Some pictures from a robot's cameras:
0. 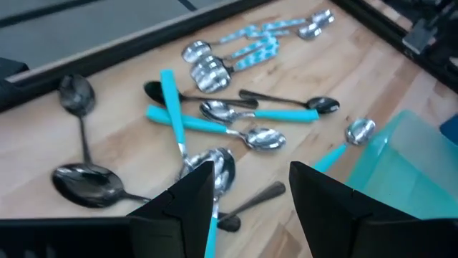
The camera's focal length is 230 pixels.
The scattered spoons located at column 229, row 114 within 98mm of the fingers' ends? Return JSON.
{"answer": false}
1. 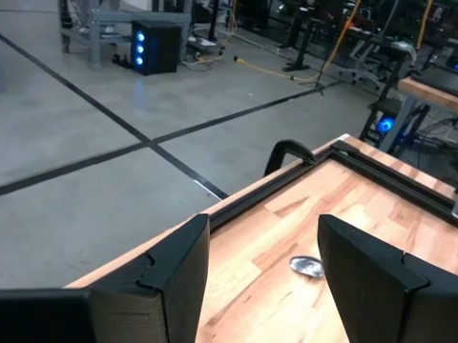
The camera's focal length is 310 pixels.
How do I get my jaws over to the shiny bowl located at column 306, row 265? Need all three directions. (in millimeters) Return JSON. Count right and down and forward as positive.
{"right_mm": 93, "down_mm": 226, "forward_mm": 286}
